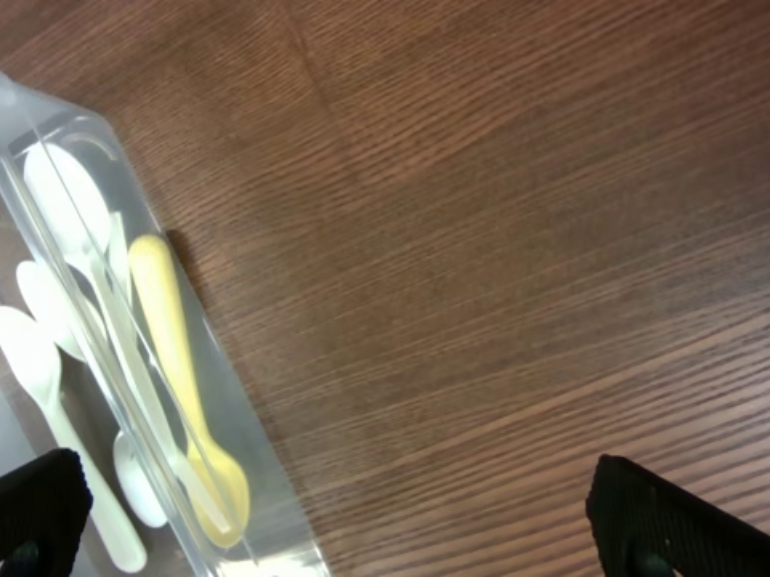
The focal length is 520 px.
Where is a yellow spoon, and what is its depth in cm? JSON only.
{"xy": [151, 262], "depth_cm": 24.7}
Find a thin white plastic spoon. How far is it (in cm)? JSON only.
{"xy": [76, 217], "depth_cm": 24.7}
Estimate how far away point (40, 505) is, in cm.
8.1
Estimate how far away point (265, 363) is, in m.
0.260
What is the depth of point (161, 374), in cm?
25.3
